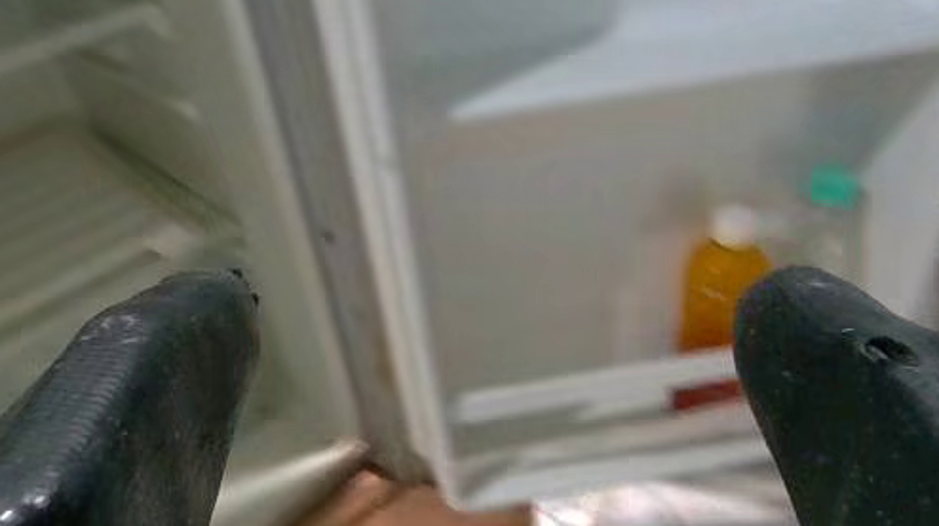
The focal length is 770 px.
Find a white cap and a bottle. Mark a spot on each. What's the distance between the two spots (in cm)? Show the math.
White cap: pixel (736, 225), depth: about 54.1 cm
Bottle: pixel (829, 240), depth: about 57.4 cm
Gap in the image plane: about 8.3 cm
Depth gap = 57.4 - 54.1 = 3.3 cm
Distance = sqrt(gap in the image plane^2 + depth gap^2) = sqrt(8.3^2 + 3.3^2) = 8.9 cm
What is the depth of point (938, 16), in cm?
44.7
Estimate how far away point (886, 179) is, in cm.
52.7
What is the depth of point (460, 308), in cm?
52.1
